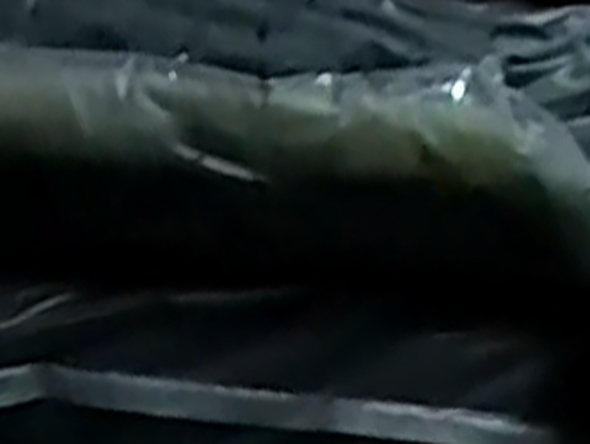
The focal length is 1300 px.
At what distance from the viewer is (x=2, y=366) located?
33.97 inches

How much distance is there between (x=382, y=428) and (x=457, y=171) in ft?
0.652

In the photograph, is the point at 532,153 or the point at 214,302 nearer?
the point at 532,153

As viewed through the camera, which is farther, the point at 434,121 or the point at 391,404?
the point at 391,404

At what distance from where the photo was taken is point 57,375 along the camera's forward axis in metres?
0.870

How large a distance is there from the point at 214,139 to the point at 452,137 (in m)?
0.146

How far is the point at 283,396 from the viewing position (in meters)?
0.899

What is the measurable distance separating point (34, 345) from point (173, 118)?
0.614ft

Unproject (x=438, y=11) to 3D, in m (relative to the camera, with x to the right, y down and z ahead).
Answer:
(0.088, -0.129, 0.808)

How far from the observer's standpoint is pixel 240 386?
90.3 centimetres

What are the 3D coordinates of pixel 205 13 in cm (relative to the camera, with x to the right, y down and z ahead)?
(-5.5, -12.8, 81.2)

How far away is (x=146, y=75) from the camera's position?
0.778m

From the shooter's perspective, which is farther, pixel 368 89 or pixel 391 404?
pixel 391 404

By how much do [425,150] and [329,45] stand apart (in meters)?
0.098

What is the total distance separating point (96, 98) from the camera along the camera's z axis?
2.595 feet

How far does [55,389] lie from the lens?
87.3cm

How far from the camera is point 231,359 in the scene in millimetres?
903

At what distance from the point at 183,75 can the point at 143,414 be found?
9.71 inches

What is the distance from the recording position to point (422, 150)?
79.0cm

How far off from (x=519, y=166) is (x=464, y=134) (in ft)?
0.137

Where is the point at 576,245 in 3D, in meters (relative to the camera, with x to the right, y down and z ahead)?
(0.182, 0.016, 0.840)
